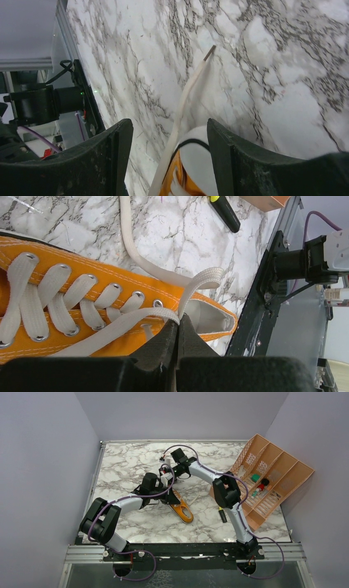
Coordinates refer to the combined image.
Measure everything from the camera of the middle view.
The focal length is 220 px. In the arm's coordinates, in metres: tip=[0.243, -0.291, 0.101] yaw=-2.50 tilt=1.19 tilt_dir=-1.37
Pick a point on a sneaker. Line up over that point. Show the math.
Sneaker: at (50, 263)
Going straight down, the gripper lands at: (115, 319)
Offset right in the image ≈ -0.069 m
Offset up in the image ≈ 0.034 m
Image right, in the arm's axes = (cos(yaw), sin(yaw)) = (cos(-2.50), sin(-2.50)) = (-0.801, -0.598)
Image up, in the arm's axes = (-sin(yaw), cos(yaw)) = (0.598, -0.801)
Move = offset right × image right + offset up × image up = -0.069 × (-0.801, -0.598) + 0.034 × (0.598, -0.801) = (0.076, 0.014) m
New position = tip + move = (0.243, -0.291) + (0.076, 0.014) = (0.319, -0.277) m
Distance to move = √(0.076² + 0.014²) = 0.077 m
Lined up before moving (within 0.02 m)? 0.077 ≥ 0.02, so no
